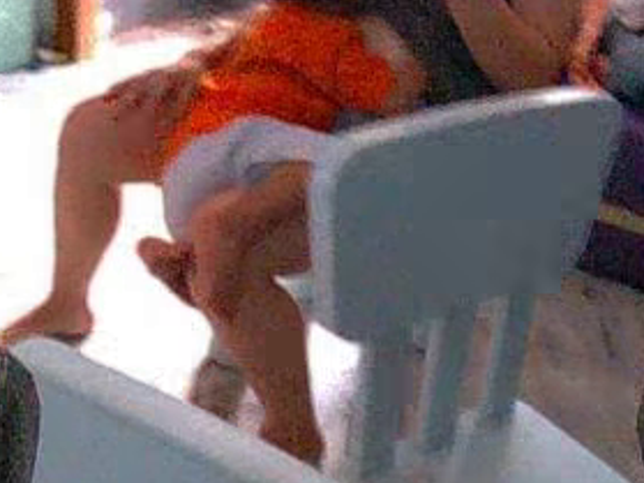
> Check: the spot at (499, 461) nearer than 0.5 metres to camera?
nope
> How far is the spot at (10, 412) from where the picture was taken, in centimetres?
8.8 centimetres
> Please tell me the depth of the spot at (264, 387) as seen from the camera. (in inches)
47.0 inches
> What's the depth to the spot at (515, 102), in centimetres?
87.4 centimetres
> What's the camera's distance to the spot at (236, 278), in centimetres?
107.0 centimetres
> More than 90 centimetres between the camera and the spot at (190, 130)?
yep
